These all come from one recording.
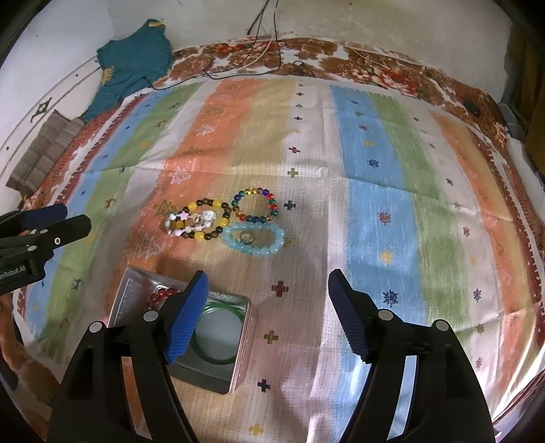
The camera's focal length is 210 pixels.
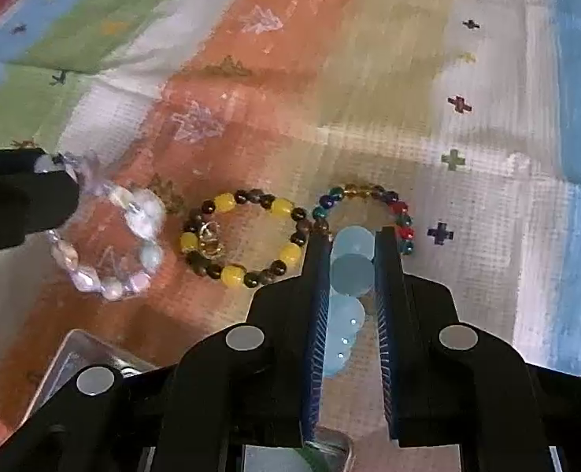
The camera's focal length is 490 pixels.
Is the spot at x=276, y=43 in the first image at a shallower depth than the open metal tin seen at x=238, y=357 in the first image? no
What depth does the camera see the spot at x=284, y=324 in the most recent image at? 90 mm or so.
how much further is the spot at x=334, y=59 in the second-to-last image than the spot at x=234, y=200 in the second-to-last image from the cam The gap is 269 mm.
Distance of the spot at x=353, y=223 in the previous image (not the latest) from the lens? The camera is 269 mm from the spot at x=353, y=223 in the previous image (not the latest).
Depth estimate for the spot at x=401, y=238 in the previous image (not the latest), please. The depth is 258 mm.
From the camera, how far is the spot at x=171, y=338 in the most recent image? Somewhere near 281 mm.
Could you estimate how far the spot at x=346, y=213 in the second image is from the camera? 312 mm from the camera.
